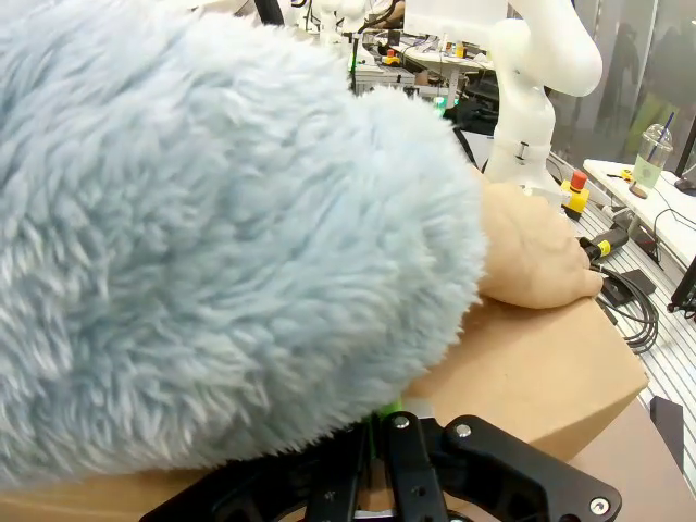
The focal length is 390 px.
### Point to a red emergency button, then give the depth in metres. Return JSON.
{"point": [576, 185], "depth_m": 0.775}

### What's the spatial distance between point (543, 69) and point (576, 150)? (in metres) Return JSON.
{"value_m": 3.117}

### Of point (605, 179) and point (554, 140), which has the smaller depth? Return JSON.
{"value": "point (605, 179)"}

